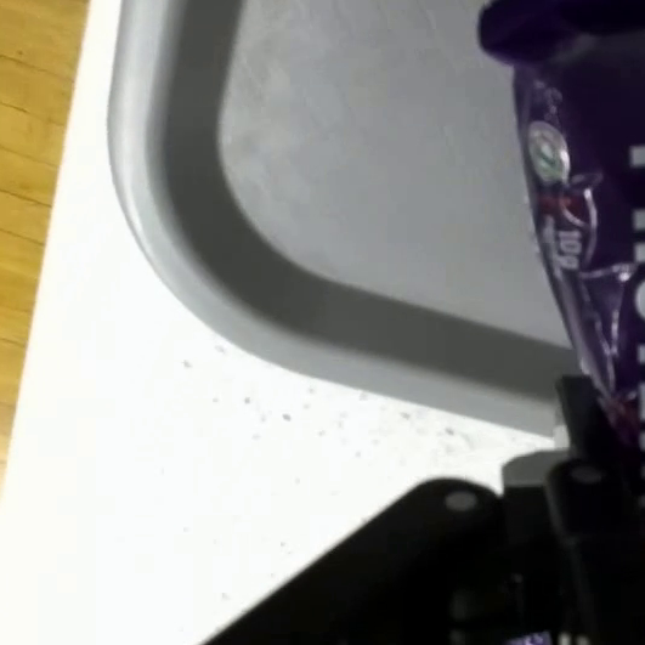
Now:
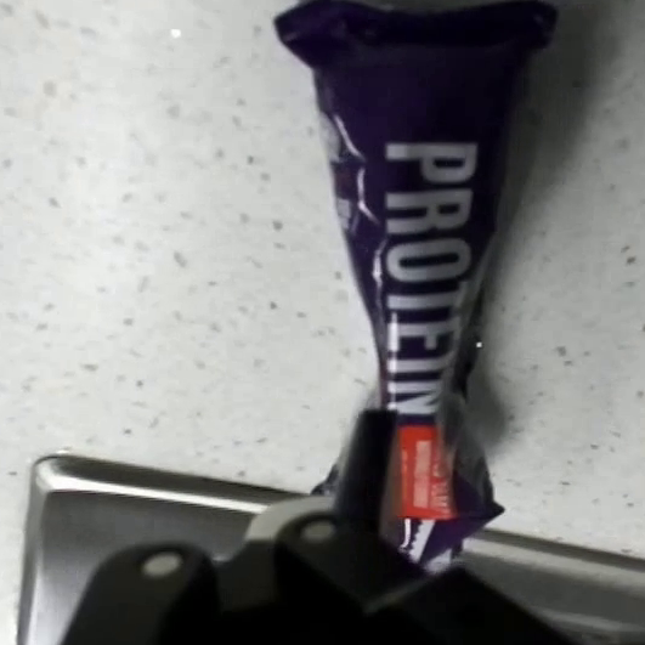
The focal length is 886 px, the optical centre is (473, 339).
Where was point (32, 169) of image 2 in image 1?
[134, 545]
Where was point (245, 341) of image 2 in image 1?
hidden
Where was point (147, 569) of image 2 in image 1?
on the gripper
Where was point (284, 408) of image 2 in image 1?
out of view
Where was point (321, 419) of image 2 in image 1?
out of view
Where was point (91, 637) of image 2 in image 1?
on the gripper
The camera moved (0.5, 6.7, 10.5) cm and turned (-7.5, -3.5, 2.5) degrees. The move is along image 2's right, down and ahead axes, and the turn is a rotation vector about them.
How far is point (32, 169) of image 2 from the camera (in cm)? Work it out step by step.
Same point in image 1: (134, 545)
Lens distortion: small
Without the rotation = (134, 545) rotated by (7.5, 3.5, -2.5) degrees = (208, 435)
Parallax in y = 435 − 169 = 266 px
Pixels from centre = 435 − 339 = 96 px
Depth = (focal length × move down − pixels from centre × move ahead) / parallax = (886 × 6.7 − 96 × 10.5) / 266 = (5936.2 − 1008) / 266 = 4928.2 / 266 = 18.5 cm
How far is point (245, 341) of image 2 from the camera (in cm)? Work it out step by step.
Same point in image 1: hidden, so can't triangulate
Depth ≈ 21.9 cm
